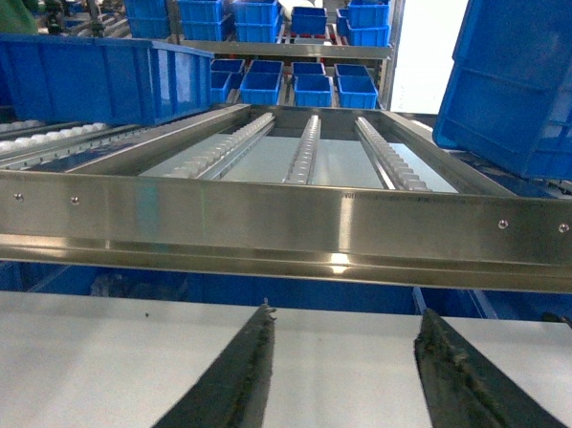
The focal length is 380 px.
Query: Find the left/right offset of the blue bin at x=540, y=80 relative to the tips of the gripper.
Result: right: 23.5 cm
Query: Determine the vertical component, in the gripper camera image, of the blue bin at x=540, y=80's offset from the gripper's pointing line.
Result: up: 0.7 cm
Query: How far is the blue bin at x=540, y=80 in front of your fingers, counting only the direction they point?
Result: 36.5 cm
